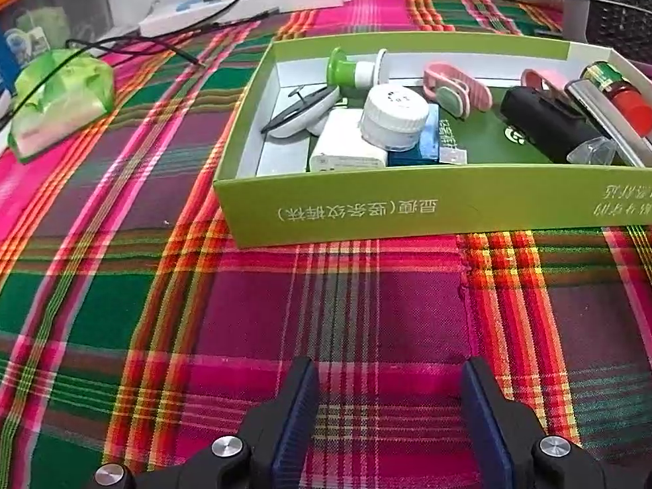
### If one sentence says the red cap at (628, 101) is not left of centre and another says the red cap at (628, 101) is not right of centre, which sentence is correct, the second or the first?
The first.

### To move the red cap at (628, 101) away from the middle of the image, do I slide it left or right?
Right.

